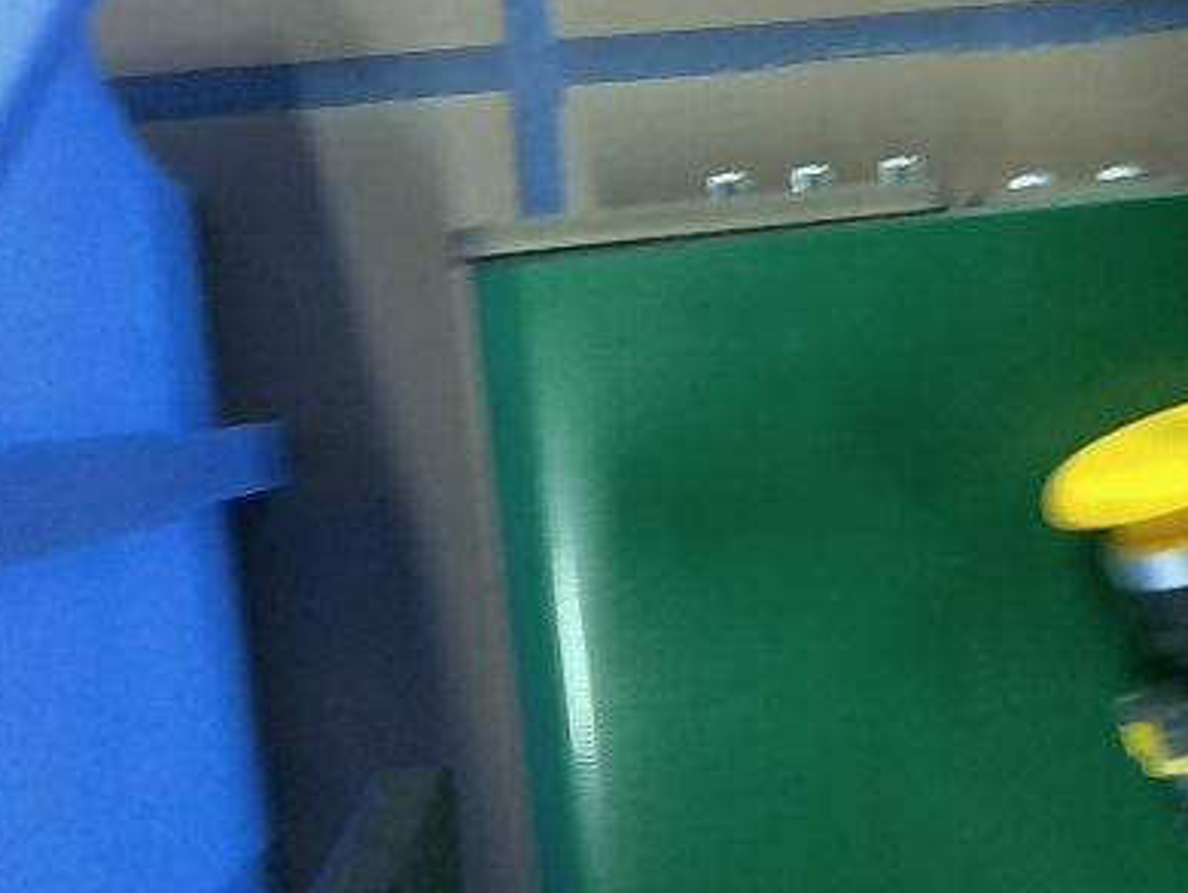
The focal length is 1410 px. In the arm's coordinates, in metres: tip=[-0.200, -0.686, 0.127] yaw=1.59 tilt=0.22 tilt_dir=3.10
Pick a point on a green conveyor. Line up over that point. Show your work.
Green conveyor: pixel (823, 672)
Where the gripper would land: (846, 699)
Offset right in the image: about -0.004 m
Offset up in the image: about 0.004 m
Image right, in the arm's axes = (cos(yaw), sin(yaw)) = (cos(1.59), sin(1.59)) = (-0.019, 1.000)
Image up, in the arm's axes = (-sin(yaw), cos(yaw)) = (-1.000, -0.019)
Move = offset right * image right + offset up * image up = -0.004 * (-0.019, 1.000) + 0.004 * (-1.000, -0.019) = (-0.004, -0.004) m
New position = tip + move = (-0.200, -0.686) + (-0.004, -0.004) = (-0.204, -0.690) m
Length of the move = sqrt((-0.004)^2 + (-0.004)^2) = 0.006 m
Lined up before the move (within 0.02 m)? 0.006 < 0.02, so yes
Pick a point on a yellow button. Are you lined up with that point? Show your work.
Yellow button: pixel (1174, 480)
Where the gripper would land: (846, 699)
Offset right in the image: about 0.050 m
Offset up in the image: about 0.033 m
Image right, in the arm's axes = (cos(yaw), sin(yaw)) = (cos(1.59), sin(1.59)) = (-0.019, 1.000)
Image up, in the arm's axes = (-sin(yaw), cos(yaw)) = (-1.000, -0.019)
Move = offset right * image right + offset up * image up = 0.050 * (-0.019, 1.000) + 0.033 * (-1.000, -0.019) = (-0.034, 0.049) m
New position = tip + move = (-0.200, -0.686) + (-0.034, 0.049) = (-0.234, -0.637) m
Length of the move = sqrt((-0.034)^2 + 0.049^2) = 0.060 m
Lined up (within 0.02 m)? 0.060 >= 0.02, so no
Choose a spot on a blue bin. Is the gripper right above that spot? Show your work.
Blue bin: pixel (22, 769)
Where the gripper would land: (846, 699)
Offset right in the image: about -0.110 m
Offset up in the image: about -0.001 m
Image right, in the arm's axes = (cos(yaw), sin(yaw)) = (cos(1.59), sin(1.59)) = (-0.019, 1.000)
Image up, in the arm's axes = (-sin(yaw), cos(yaw)) = (-1.000, -0.019)
Move = offset right * image right + offset up * image up = -0.110 * (-0.019, 1.000) + (-0.001) * (-1.000, -0.019) = (0.003, -0.110) m
New position = tip + move = (-0.200, -0.686) + (0.003, -0.110) = (-0.197, -0.796) m
Length of the move = sqrt(0.003^2 + (-0.110)^2) = 0.110 m
Lined up (within 0.02 m)? 0.110 >= 0.02, so no
